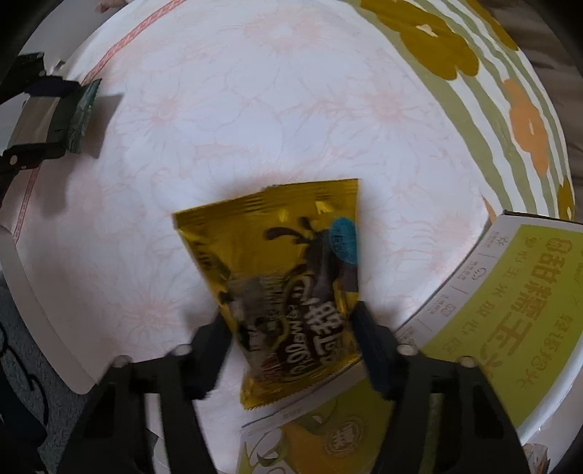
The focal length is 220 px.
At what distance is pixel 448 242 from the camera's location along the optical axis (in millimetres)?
112

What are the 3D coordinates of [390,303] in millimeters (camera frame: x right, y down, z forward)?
(56, 31, 116)

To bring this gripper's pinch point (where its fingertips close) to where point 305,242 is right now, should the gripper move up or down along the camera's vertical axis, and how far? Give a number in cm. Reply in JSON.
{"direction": "up", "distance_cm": 3.9}

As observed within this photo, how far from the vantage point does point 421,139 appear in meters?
0.101

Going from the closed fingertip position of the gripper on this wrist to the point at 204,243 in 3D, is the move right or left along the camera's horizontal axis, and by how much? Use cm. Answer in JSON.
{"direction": "left", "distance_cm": 3.4}

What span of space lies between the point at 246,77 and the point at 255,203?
3.03 inches

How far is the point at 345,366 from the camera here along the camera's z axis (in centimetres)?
12.6

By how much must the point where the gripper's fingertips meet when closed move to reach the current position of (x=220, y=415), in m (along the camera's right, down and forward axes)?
(-0.057, 0.093, 0.003)

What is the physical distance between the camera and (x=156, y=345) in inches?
4.70

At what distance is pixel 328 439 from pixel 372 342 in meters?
0.078

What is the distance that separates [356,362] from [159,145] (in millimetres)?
175

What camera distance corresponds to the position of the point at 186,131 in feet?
0.318

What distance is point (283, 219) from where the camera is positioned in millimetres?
86

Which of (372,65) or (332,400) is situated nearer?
(372,65)

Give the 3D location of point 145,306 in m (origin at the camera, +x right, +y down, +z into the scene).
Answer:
(-0.090, 0.035, 0.114)

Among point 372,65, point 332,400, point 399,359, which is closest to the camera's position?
point 399,359

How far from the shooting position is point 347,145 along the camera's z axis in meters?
0.101

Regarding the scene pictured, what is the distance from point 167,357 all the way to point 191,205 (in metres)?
0.073

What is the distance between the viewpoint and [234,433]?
13.7 centimetres

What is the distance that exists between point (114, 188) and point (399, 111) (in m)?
0.173

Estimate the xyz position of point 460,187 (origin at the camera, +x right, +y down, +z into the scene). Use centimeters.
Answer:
(10.4, -3.8, 10.6)

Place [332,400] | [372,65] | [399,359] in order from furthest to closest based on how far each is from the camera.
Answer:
[332,400], [372,65], [399,359]

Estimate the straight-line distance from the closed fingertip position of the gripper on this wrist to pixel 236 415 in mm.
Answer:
99

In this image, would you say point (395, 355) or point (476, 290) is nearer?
point (395, 355)

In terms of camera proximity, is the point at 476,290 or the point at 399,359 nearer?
the point at 399,359

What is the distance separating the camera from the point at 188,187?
10.3 cm
